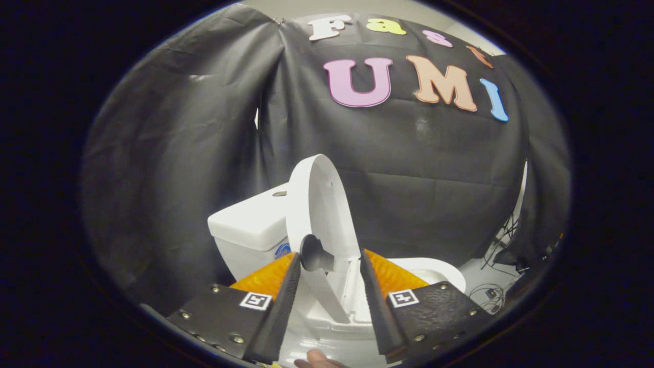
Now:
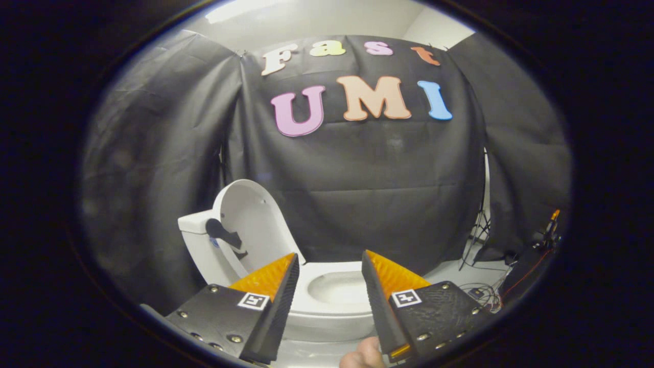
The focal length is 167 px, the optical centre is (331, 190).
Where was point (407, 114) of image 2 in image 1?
[474, 108]
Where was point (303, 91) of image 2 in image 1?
[366, 60]
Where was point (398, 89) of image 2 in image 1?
[465, 80]
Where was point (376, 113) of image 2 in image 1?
[447, 99]
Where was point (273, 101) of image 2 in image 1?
[326, 66]
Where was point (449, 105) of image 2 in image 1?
[505, 107]
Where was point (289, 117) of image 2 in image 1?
[348, 85]
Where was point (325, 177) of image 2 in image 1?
[387, 158]
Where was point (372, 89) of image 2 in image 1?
[442, 75]
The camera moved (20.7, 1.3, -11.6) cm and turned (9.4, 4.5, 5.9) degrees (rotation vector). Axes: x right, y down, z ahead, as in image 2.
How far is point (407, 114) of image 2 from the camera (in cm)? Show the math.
In image 1: (474, 108)
Lens distortion: too large to triangulate
Depth by eye: about 73.8 cm
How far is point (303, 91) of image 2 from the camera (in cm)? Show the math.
In image 1: (366, 60)
Lens distortion: too large to triangulate
Depth by eye: about 79.7 cm
